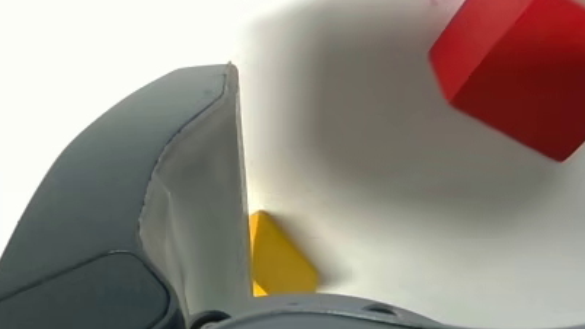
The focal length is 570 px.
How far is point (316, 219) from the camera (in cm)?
23.6
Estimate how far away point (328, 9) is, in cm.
19.5
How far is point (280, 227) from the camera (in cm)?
24.1
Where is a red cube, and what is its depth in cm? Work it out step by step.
Position in the image: (531, 60)
Edge pixels: (496, 128), (583, 0)
Apparent size = √((583 − 496)² + (128 − 0)²) = 155 px
True size ≈ 4.0 cm
Depth = focal length × true size ÷ apparent size = 570 × 4.0 ÷ 155 = 14.7 cm
